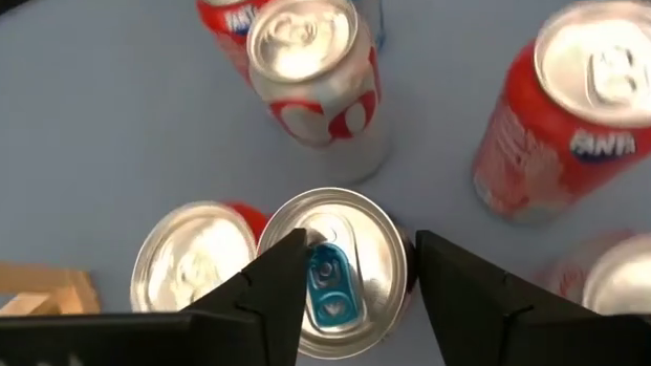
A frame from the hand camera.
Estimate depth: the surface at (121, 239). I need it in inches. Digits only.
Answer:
11.6
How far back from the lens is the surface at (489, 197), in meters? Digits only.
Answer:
0.216
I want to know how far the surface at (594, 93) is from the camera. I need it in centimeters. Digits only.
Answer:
11.8
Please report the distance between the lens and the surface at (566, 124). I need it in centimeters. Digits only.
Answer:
12.5
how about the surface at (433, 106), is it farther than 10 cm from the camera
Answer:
Yes.
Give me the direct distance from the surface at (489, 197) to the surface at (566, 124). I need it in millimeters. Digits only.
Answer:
97
